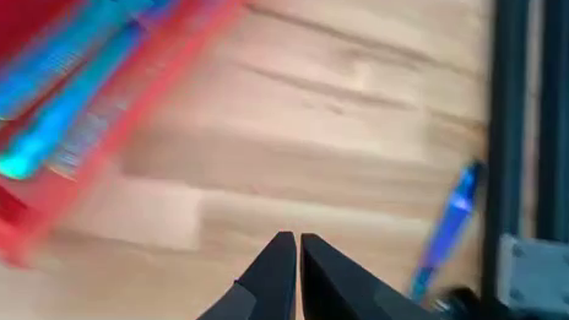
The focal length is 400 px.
farthest of the spot at (350,137) and the black frame rail at pixel (558,98) ... The black frame rail at pixel (558,98).
camera-to-spot at (82,303) distance ... 22.2cm.
the spot at (353,254) vs the spot at (72,125) farther ... The spot at (353,254).
the spot at (445,221) z distance from camera ... 31.2cm.
spatial distance the black frame rail at pixel (558,98) to the spot at (353,254) ... 21.8cm.
the spot at (5,22) depth ... 22.1cm.
